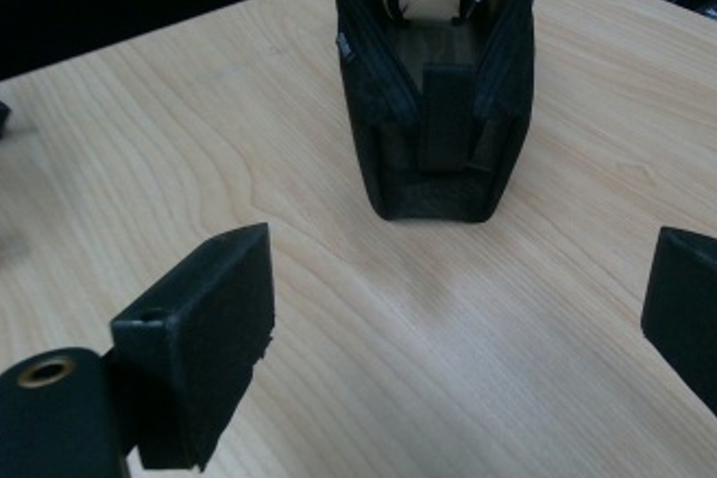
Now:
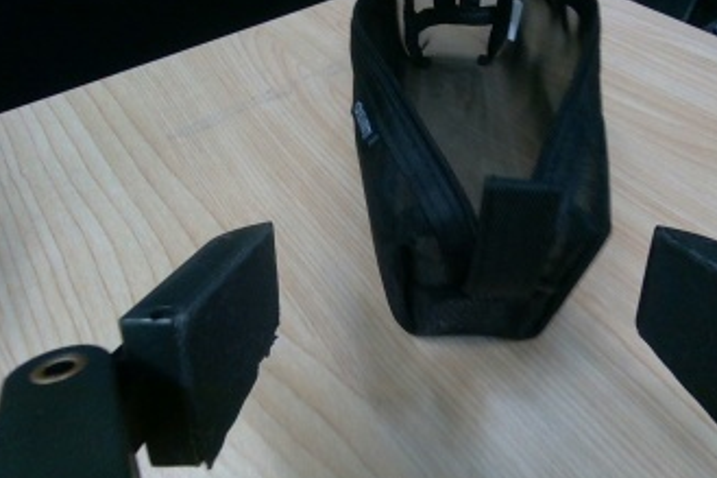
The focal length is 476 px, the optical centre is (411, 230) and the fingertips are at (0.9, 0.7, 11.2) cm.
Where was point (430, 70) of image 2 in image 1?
[409, 30]
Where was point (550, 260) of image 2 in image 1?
[484, 140]
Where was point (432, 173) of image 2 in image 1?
[394, 76]
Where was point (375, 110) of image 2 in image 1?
[353, 35]
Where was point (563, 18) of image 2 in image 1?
out of view
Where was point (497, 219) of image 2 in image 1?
[433, 93]
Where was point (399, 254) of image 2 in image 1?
[370, 134]
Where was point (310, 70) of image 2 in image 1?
[306, 31]
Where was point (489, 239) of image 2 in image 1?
[429, 111]
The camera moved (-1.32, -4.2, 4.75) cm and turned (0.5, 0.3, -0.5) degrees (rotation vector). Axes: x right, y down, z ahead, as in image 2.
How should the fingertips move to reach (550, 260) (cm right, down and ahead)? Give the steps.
Match in image 1: (484, 140)
Lens distortion: small
Corrected for the turn = (484, 140) rotated by (-0.5, -0.3, 0.5) degrees = (482, 145)
Shift in y = 145 − 260 = -115 px
Pixels from centre = 145 − 230 = -85 px
Depth = (focal length × move down − pixels from centre × move ahead) / shift = (476 × (-4.2) − (-85) × 4.75) / (-115) = (-1999.2 − (-403.75)) / (-115) = -1595.45 / (-115) = 13.9 cm
Right of the camera = (x − centre x) × depth / focal length = (550 − 411) × 13.9 / 476 = 4.1 cm
Down from the camera = (y − centre y) × depth / focal length = (260 − 230) × 13.9 / 476 = 0.9 cm
Offset = (right, down, depth) − fingertips = (4.1, 0.9, 13.9) − (0.9, 0.7, 11.2) = (3.2, 0.2, 2.7) cm
Between the fingers? no
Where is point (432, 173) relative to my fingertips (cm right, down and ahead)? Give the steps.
Match in image 1: (394, 76)
Lens distortion: small
Corrected for the turn = (394, 76) rotated by (-0.5, -0.3, 0.5) degrees = (393, 80)
Shift in y = 80 − 173 = -93 px
Pixels from centre = 80 − 230 = -150 px
Depth = (focal length × move down − pixels from centre × move ahead) / shift = (476 × (-4.2) − (-150) × 4.75) / (-93) = (-1999.2 − (-712.5)) / (-93) = -1286.7 / (-93) = 13.8 cm
Right of the camera = (x − centre x) × depth / focal length = (432 − 411) × 13.8 / 476 = 0.6 cm
Down from the camera = (y − centre y) × depth / focal length = (173 − 230) × 13.8 / 476 = -1.7 cm
Offset = (right, down, depth) − fingertips = (0.6, -1.7, 13.8) − (0.9, 0.7, 11.2) = (-0.3, -2.4, 2.6) cm
Between the fingers? no
